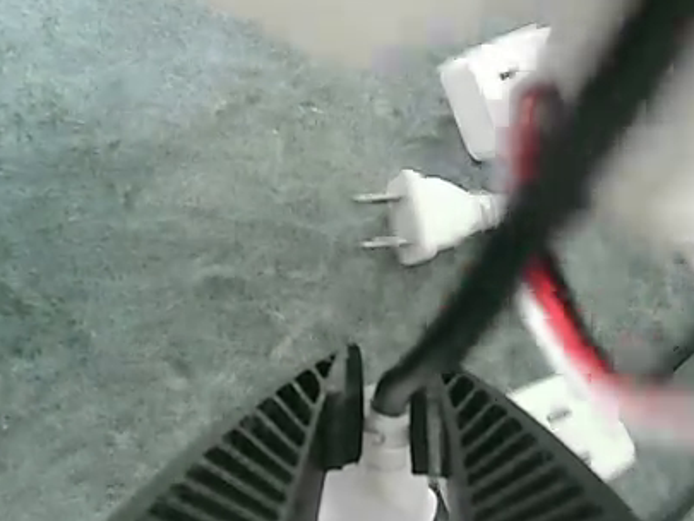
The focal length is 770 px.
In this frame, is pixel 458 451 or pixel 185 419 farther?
pixel 185 419

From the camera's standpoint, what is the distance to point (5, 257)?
19.8 centimetres

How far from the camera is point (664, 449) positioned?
217 millimetres

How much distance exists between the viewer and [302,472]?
10.0cm

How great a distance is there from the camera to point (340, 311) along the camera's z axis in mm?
210

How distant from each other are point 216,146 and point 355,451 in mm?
114

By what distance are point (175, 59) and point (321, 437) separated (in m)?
0.138

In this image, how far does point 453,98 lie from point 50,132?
4.12 inches

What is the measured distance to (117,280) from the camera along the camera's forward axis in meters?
0.201

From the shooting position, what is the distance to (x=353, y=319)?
0.210m

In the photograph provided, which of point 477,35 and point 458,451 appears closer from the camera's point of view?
point 458,451

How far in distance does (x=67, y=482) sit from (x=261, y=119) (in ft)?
0.335

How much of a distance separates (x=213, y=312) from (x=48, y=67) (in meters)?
0.076

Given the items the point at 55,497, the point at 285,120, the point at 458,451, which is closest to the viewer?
the point at 458,451

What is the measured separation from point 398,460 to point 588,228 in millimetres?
124

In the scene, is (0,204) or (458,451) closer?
(458,451)

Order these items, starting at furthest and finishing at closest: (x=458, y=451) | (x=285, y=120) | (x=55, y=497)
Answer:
(x=285, y=120), (x=55, y=497), (x=458, y=451)

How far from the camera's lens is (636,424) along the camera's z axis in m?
0.217

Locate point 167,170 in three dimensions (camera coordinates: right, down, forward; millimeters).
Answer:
(-47, -24, 209)

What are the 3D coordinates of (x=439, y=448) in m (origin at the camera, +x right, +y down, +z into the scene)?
(0.014, 0.028, 0.114)

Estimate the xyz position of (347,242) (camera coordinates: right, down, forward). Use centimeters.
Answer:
(0.0, -0.5, 21.4)

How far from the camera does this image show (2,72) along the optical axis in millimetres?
207

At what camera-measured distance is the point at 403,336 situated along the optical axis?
211mm
